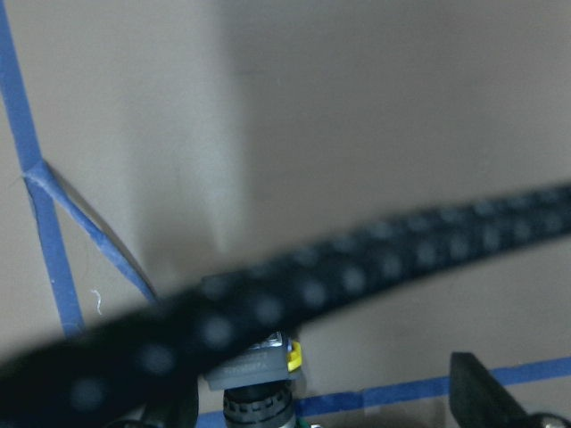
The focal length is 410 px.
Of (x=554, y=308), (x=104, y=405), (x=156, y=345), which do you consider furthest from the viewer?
(x=554, y=308)

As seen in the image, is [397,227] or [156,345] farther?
[397,227]

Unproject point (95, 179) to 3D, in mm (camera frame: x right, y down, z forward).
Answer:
(-81, -15, 174)

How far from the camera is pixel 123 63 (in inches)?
6.53

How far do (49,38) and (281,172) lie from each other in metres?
0.106

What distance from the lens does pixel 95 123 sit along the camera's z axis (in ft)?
0.558

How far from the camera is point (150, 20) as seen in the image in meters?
0.163

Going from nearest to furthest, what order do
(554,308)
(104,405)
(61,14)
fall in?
(104,405), (61,14), (554,308)

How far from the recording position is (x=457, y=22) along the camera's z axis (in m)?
0.167

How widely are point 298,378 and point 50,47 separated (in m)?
0.177

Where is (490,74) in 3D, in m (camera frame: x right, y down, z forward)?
(0.083, -0.058, 0.170)

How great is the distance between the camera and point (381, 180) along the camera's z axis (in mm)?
177

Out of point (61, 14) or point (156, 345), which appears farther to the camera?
point (61, 14)

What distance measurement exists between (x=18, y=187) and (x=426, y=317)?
18.7 centimetres

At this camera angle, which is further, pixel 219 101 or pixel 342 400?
pixel 342 400

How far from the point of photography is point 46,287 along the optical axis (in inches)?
7.15

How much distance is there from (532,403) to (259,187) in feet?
0.548

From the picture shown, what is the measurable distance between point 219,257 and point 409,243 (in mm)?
84

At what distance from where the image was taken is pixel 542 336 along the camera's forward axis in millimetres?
192

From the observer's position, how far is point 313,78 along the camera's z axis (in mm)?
169

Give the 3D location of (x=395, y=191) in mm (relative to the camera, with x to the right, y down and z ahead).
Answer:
(46, -11, 178)

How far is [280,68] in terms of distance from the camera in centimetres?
16.8

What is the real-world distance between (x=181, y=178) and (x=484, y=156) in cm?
12.9
